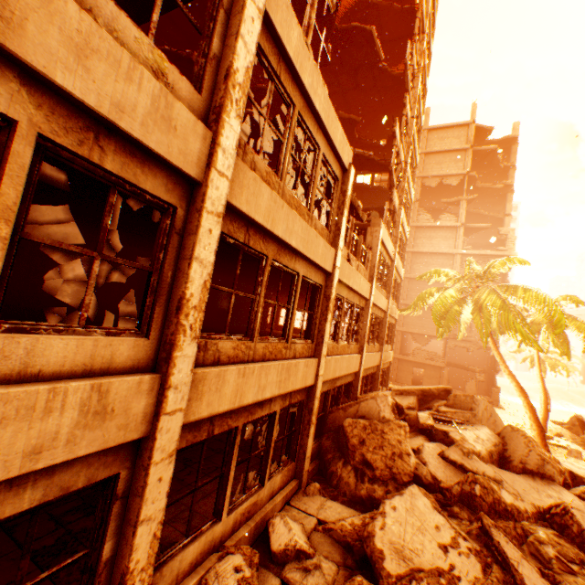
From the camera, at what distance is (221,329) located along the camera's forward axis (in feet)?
46.1

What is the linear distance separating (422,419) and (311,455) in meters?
4.07

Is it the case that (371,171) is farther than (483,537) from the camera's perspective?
Yes

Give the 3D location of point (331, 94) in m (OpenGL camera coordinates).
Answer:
(2.83, 14.43, -21.33)

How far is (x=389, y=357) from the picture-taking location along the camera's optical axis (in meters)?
20.1

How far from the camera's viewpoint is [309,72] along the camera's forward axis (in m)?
5.73

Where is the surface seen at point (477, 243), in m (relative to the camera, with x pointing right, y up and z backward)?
(23.69, 6.26, -37.44)

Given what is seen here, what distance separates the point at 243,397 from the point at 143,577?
2.32 meters

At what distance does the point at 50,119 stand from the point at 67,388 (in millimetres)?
2203

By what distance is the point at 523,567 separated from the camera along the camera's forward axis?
4809mm

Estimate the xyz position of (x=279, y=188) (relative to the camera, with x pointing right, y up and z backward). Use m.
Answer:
(-0.25, 1.92, -5.43)

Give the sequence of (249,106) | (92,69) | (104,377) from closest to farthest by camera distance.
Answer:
(92,69)
(104,377)
(249,106)

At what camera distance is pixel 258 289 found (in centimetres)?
525

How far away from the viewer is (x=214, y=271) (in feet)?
44.9

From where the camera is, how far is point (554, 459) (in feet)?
30.1

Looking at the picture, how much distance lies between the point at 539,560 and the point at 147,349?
7839mm

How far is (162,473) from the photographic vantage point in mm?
3418

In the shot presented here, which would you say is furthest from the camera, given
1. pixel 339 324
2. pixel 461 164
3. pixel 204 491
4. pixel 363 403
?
pixel 461 164

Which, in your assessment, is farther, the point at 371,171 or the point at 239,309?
the point at 371,171

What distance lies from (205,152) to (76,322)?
6293 mm

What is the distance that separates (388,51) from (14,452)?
2725cm

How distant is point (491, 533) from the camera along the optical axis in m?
5.24

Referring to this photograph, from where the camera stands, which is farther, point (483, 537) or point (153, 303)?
point (483, 537)
